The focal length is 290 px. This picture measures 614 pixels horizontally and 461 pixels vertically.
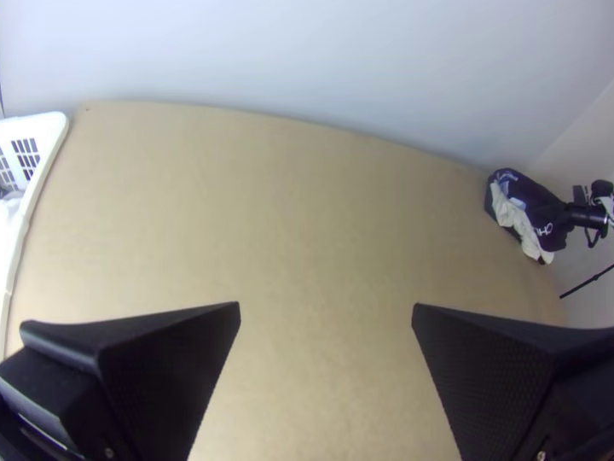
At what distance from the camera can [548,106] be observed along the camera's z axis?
688 mm

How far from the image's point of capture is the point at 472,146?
2.744 feet

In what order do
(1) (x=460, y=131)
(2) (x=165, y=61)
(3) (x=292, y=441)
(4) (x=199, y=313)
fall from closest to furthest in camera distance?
(4) (x=199, y=313) → (3) (x=292, y=441) → (2) (x=165, y=61) → (1) (x=460, y=131)

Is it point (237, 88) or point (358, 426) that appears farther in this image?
point (237, 88)

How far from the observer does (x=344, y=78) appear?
593mm

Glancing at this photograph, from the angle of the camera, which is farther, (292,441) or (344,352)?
(344,352)

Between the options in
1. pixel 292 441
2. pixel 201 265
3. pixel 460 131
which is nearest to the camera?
pixel 292 441

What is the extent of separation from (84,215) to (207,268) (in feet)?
0.63

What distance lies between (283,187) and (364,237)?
0.15 metres

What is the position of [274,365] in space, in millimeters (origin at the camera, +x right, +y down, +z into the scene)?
(-39, 153, 308)

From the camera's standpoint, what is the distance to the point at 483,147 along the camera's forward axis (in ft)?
2.77

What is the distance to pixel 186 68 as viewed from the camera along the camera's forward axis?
511mm

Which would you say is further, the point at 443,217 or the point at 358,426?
the point at 443,217

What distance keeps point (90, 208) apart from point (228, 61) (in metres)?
0.39

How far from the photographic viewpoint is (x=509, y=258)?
608 millimetres

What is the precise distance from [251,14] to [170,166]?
1.069ft

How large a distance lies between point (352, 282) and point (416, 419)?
220mm

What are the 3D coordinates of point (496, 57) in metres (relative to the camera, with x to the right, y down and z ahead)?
(0.481, -0.454, 0.545)

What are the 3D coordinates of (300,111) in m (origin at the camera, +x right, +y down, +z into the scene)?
(-0.018, -0.281, 0.656)

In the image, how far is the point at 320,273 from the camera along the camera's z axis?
398 millimetres

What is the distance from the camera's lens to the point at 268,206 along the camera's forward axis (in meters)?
0.43

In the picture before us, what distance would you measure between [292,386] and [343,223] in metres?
0.26

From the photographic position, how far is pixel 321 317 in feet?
1.19
